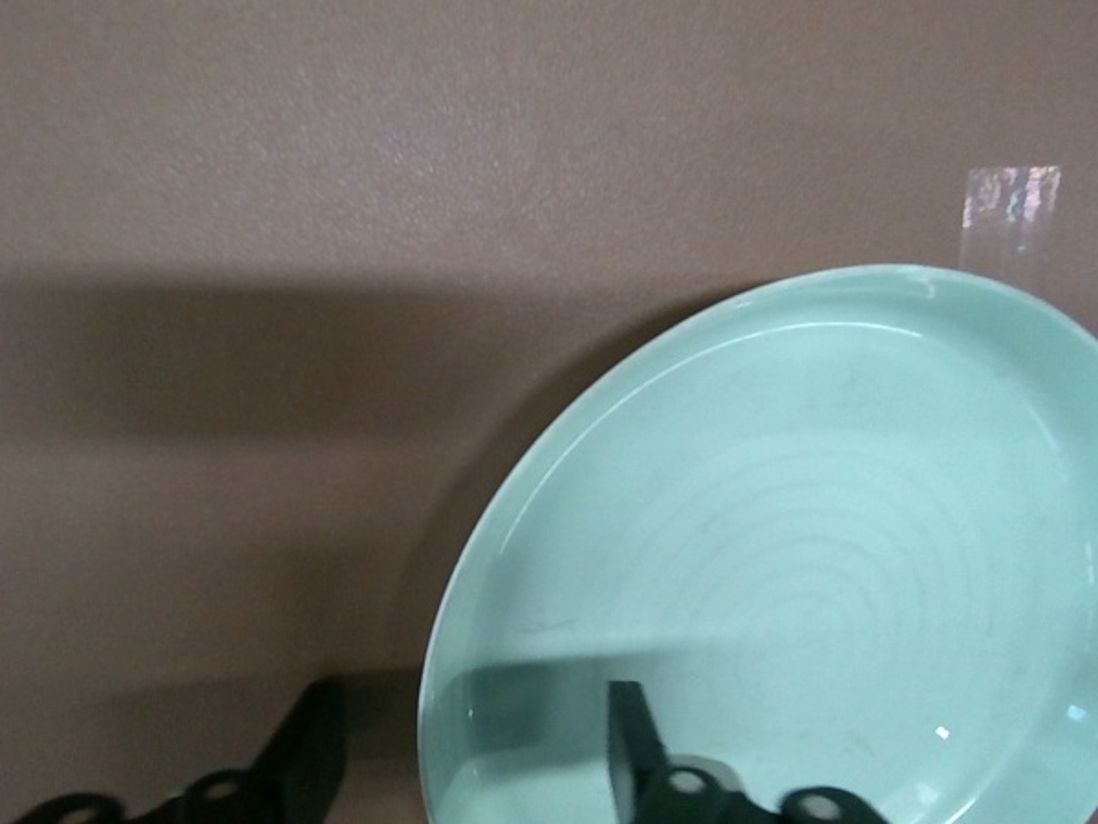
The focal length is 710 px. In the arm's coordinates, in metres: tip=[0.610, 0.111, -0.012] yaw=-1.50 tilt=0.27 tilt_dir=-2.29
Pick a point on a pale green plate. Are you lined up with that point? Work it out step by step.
Pale green plate: at (804, 552)
Going straight down, the gripper lands at: (473, 715)
Offset right in the image ~ 0.079 m
Offset up in the image ~ 0.035 m
Image right, in the arm's axes = (cos(yaw), sin(yaw)) = (cos(-1.50), sin(-1.50)) = (0.071, -0.997)
Image up, in the arm's axes = (-sin(yaw), cos(yaw)) = (0.997, 0.071)
Move = offset right * image right + offset up * image up = 0.079 * (0.071, -0.997) + 0.035 * (0.997, 0.071) = (0.041, -0.076) m
Target = tip + move = (0.610, 0.111) + (0.041, -0.076) = (0.651, 0.035) m
Length of the move = sqrt(0.041**2 + (-0.076)**2) = 0.086 m
Lined up (within 0.02 m)? 0.086 >= 0.02, so no
